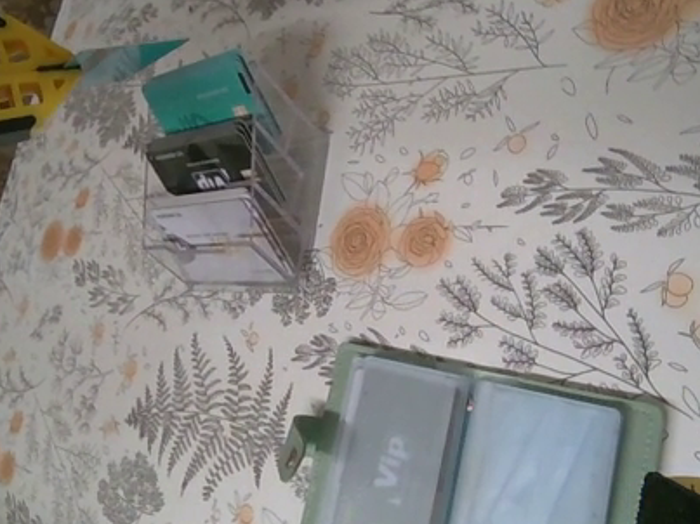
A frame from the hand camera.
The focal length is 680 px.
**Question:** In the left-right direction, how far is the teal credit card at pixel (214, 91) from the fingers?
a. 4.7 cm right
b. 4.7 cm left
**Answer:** b

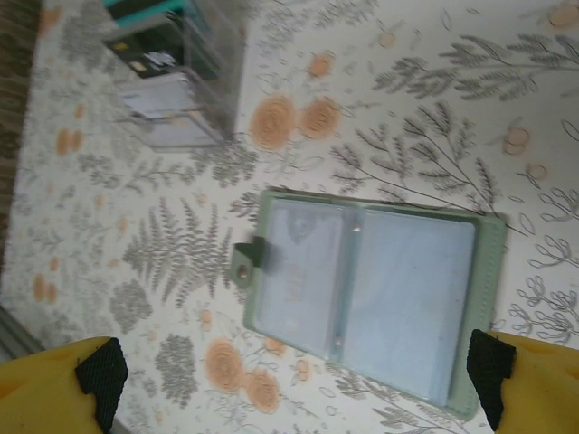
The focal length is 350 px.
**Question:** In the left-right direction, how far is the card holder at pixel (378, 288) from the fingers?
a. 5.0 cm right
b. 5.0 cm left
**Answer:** a

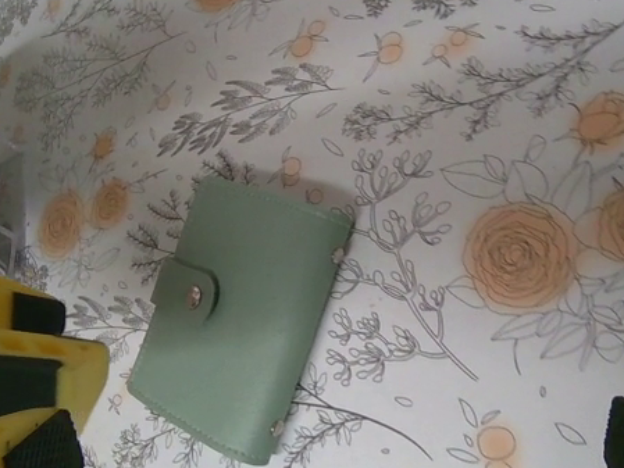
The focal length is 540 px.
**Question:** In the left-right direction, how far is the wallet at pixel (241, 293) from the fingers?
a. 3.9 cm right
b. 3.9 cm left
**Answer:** b

